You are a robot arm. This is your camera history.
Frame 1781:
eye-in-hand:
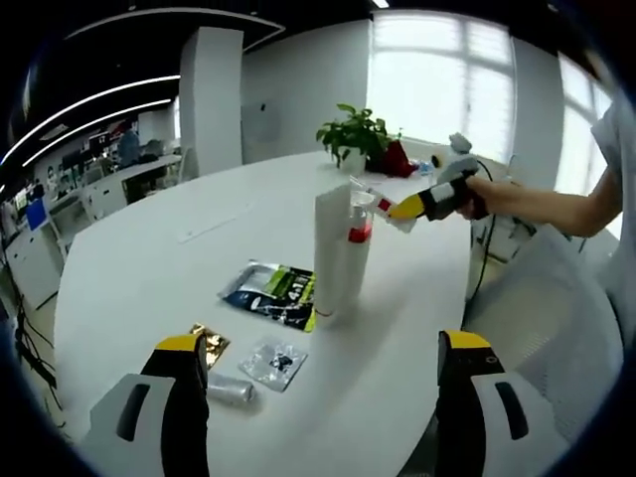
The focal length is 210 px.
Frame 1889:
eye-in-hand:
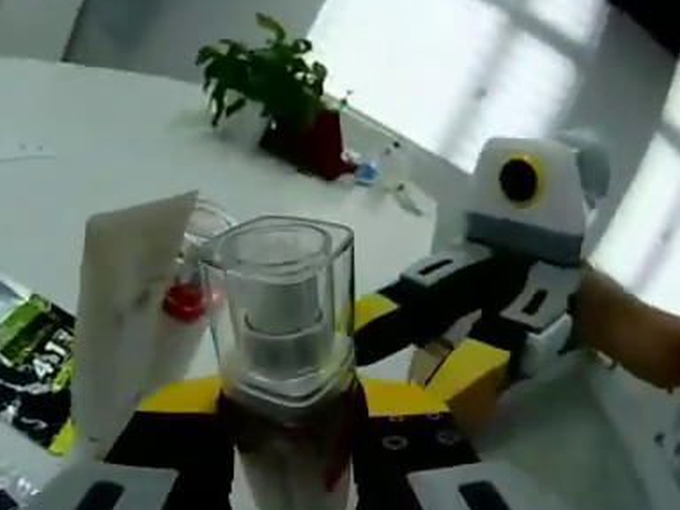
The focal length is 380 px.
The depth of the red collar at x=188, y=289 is 18 cm.
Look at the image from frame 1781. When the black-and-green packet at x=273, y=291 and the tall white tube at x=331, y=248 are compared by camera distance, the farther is the black-and-green packet.
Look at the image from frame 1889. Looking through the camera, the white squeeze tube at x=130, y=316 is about 14 cm away.
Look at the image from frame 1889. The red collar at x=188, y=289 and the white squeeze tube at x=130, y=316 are 4 cm apart.
